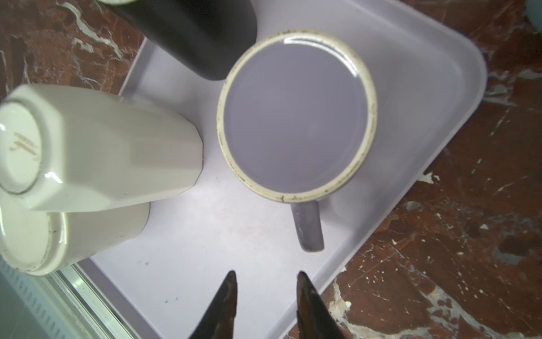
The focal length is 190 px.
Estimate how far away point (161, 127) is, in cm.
15.1
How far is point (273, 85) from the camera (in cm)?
9.0
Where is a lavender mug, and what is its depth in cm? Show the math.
Position in the image: (296, 117)
Edges: (219, 97), (361, 163)
Size in pixels = sqrt((361 - 219)^2 + (163 - 97)^2) = 157 px
Real size: about 7.3 cm
Depth = focal length * real size / size in pixels = 190 * 7.3 / 157 = 8.8 cm
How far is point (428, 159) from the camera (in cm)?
13.9
